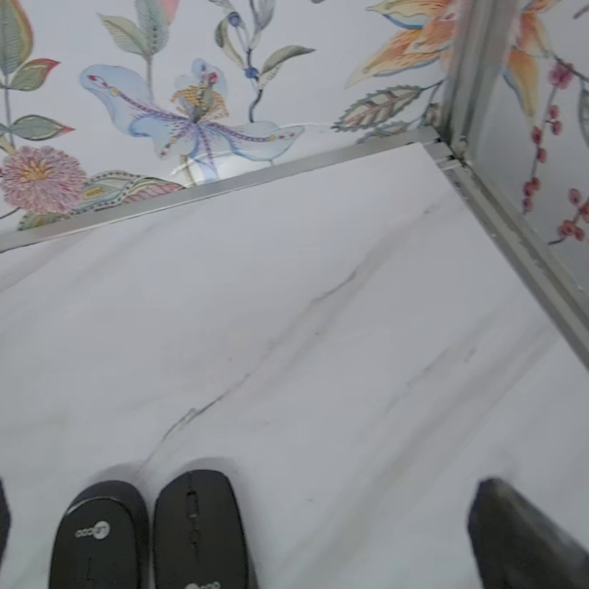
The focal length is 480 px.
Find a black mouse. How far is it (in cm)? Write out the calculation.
Location: (201, 556)
Opposite edges: (154, 581), (251, 561)
Span in the image = √((251 - 154)² + (581 - 561)²) = 99 px
True span ≈ 5.8 cm
Depth = focal length · true span / span in the image = 480 · 5.8 / 99 = 28.1 cm
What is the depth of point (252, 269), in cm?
45.0
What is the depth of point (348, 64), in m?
0.506
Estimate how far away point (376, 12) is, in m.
0.471
